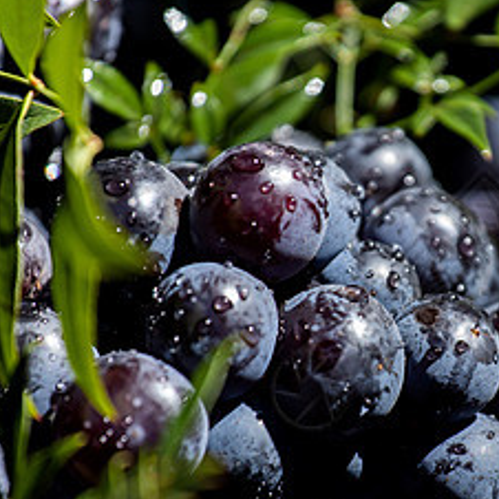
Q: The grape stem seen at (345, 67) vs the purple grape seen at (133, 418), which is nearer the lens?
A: The purple grape
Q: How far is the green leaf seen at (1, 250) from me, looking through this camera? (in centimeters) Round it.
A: ~22 cm
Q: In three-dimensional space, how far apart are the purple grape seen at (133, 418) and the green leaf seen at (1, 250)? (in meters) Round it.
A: ~0.03 m
